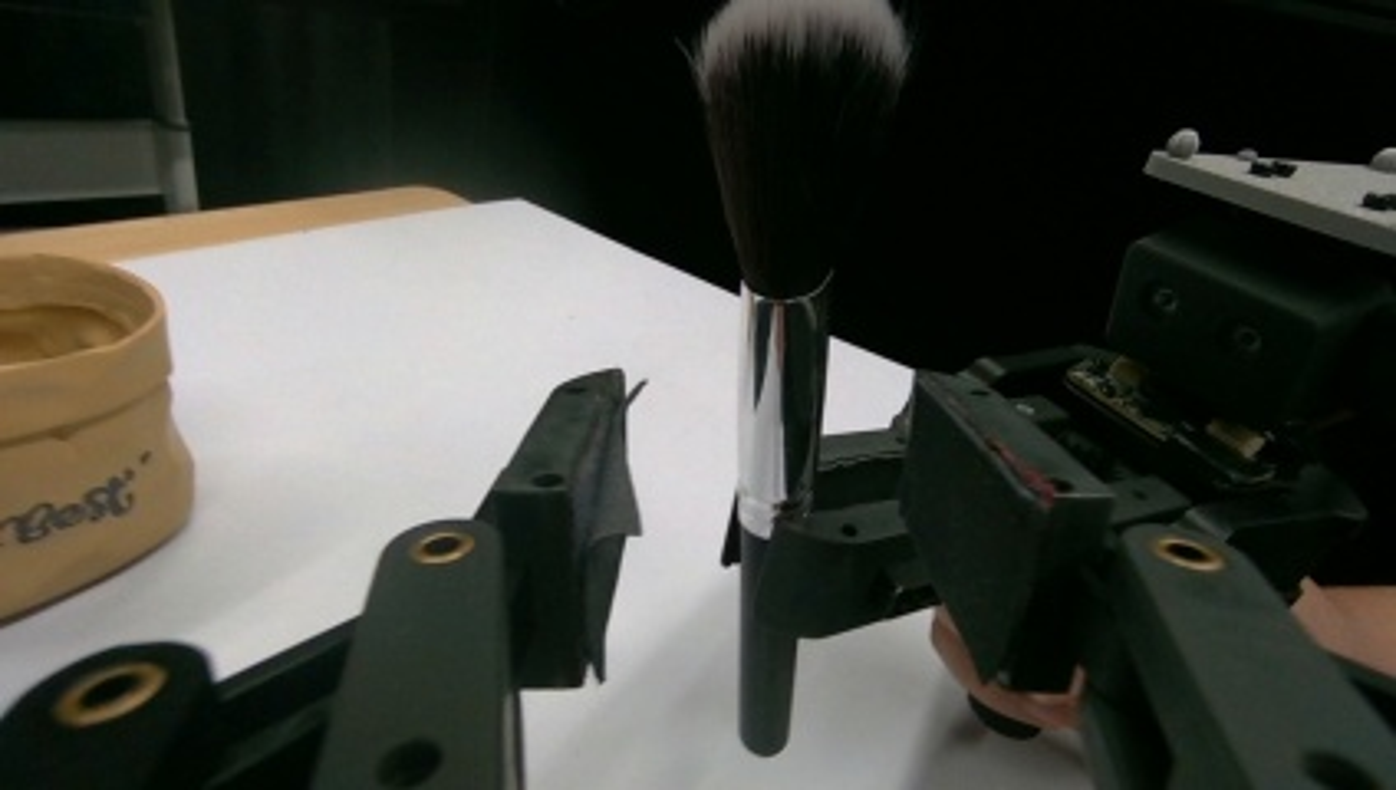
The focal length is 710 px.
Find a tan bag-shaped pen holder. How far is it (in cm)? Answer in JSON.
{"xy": [93, 452], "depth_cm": 18.8}
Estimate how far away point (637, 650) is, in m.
0.238
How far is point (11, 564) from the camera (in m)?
0.183
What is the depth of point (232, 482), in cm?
25.6
